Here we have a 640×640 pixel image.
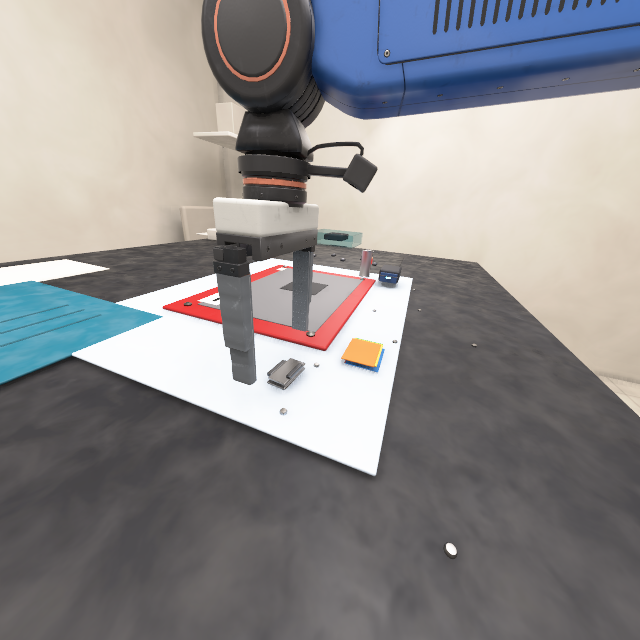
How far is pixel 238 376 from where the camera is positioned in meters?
0.260

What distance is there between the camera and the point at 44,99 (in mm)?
1139

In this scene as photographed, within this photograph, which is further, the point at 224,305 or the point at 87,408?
the point at 87,408

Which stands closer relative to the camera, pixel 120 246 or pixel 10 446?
pixel 10 446

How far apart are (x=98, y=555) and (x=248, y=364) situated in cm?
16.0

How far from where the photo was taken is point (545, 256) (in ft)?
5.297

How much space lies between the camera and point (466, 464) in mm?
244

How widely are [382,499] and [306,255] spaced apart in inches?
10.95

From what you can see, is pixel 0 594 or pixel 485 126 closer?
pixel 0 594

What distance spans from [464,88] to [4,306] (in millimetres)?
785

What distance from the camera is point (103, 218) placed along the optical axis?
4.732ft

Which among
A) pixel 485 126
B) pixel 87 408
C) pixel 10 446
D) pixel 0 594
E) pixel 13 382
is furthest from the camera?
pixel 485 126

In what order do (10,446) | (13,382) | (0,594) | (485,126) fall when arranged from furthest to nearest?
1. (485,126)
2. (13,382)
3. (10,446)
4. (0,594)

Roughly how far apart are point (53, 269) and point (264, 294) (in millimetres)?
651

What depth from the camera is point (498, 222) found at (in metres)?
1.638

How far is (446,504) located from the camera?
209 millimetres

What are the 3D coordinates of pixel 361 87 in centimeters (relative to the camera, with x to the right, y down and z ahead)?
(3.0, -17.0, 18.1)

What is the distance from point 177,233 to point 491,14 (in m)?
2.172

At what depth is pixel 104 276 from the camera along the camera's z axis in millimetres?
704

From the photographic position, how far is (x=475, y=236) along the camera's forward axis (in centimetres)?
171.1

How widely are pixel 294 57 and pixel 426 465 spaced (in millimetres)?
353

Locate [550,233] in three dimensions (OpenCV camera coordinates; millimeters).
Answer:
(1454, -546, 1564)

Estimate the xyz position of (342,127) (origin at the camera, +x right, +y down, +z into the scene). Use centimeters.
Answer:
(16.0, -136.5, 175.7)
